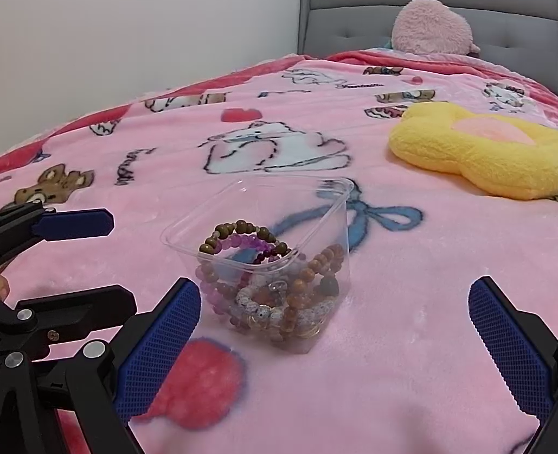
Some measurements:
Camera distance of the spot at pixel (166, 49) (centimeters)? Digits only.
114.2
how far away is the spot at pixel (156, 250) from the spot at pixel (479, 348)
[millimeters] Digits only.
265
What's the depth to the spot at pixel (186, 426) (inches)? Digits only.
5.8
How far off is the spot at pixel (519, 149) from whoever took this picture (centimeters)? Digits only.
31.0
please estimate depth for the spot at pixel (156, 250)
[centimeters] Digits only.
29.1
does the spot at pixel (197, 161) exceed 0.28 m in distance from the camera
Yes
